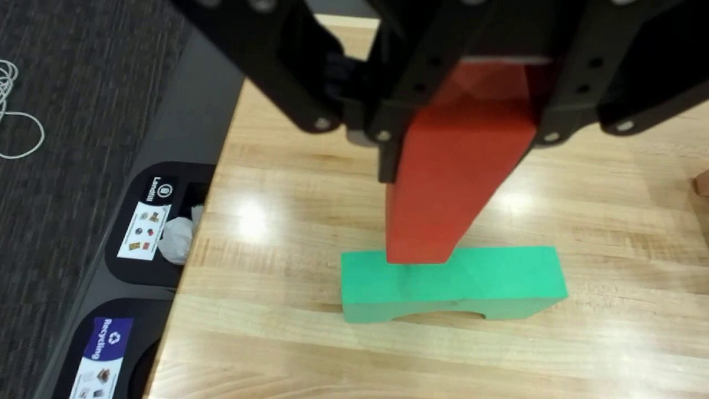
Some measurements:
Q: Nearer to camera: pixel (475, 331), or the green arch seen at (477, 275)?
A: green arch seen at (477, 275)
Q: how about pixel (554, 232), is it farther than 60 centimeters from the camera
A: no
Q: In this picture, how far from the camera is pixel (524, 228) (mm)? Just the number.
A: 319
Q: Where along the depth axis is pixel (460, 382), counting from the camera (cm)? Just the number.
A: 26.9
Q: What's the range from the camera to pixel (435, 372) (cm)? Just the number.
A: 27.1
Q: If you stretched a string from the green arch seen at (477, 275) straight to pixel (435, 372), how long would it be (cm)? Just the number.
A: 7.9
